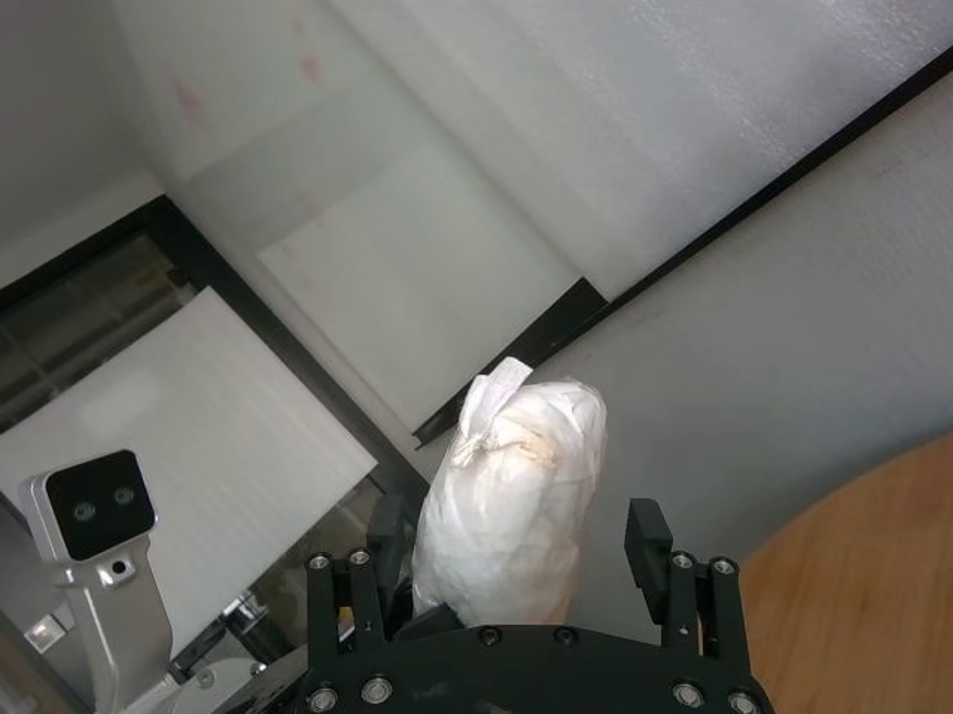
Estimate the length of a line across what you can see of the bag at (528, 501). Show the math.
Real size ≈ 4.1 cm
Edges: (434, 478), (586, 515)
Size in pixels = √((586 - 434)² + (515 - 478)²) = 156 px
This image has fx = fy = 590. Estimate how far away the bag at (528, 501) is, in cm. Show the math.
Distance from the camera = focal length × real size / size in pixels = 590 × 4.1 / 156 = 15.5 cm
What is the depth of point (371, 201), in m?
1.09
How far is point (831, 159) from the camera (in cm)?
43.0
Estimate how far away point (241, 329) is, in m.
2.49
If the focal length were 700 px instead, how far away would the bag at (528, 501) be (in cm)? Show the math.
Distance from the camera = focal length × real size / size in pixels = 700 × 4.1 / 156 = 18.4 cm
